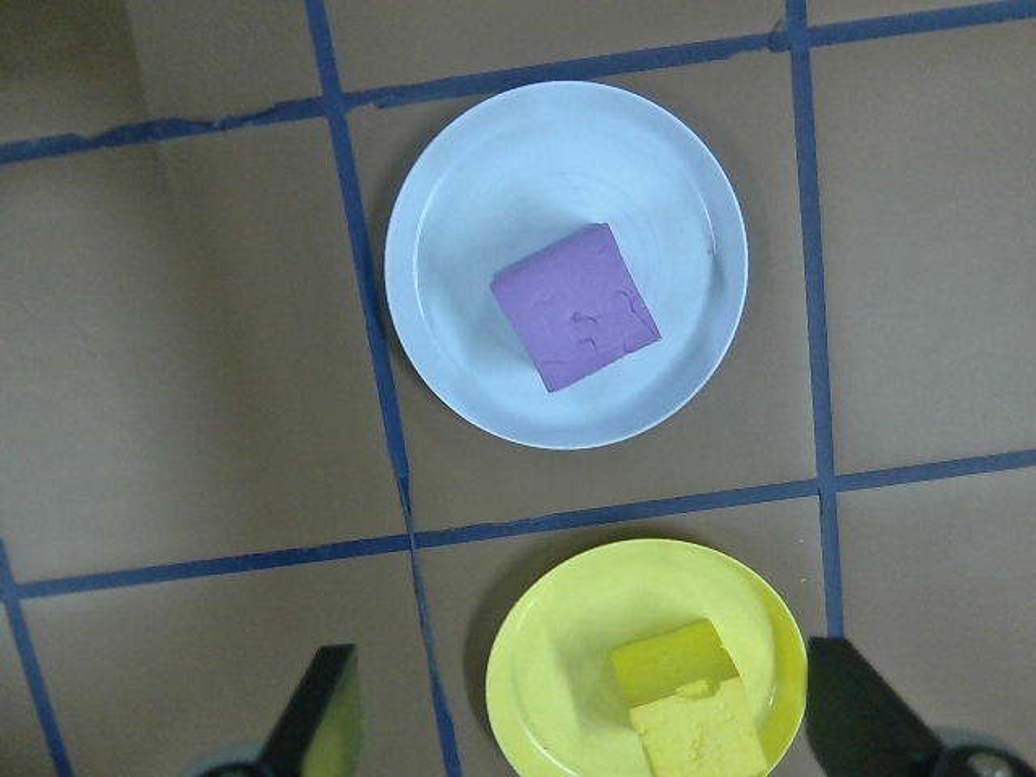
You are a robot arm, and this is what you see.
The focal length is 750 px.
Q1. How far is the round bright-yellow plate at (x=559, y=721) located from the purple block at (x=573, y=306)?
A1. 26.5cm.

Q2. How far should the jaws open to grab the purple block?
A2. 5.7cm.

